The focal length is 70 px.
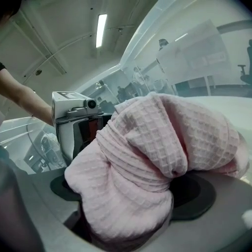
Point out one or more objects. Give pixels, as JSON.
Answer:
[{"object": "laundry", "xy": [157, 143]}]

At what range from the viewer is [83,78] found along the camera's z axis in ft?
8.56

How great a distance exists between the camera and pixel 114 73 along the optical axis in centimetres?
30.2

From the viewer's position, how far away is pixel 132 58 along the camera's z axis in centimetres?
22.4

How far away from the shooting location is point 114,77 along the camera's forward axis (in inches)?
12.19

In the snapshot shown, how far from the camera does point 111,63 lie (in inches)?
112.24

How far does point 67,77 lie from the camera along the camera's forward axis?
2346mm
